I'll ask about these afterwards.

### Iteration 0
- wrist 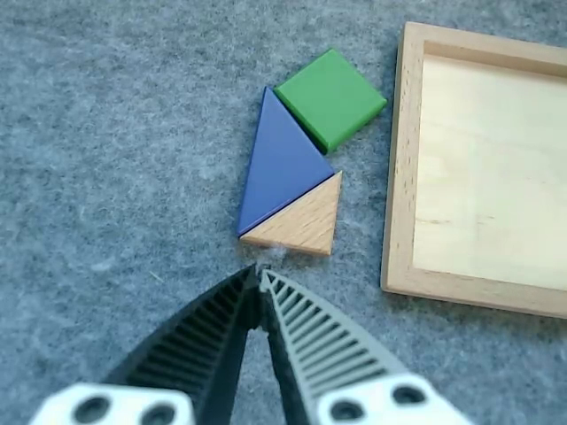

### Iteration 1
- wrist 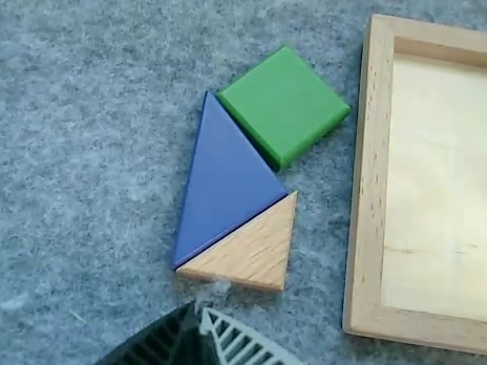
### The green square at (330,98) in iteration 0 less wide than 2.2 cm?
no

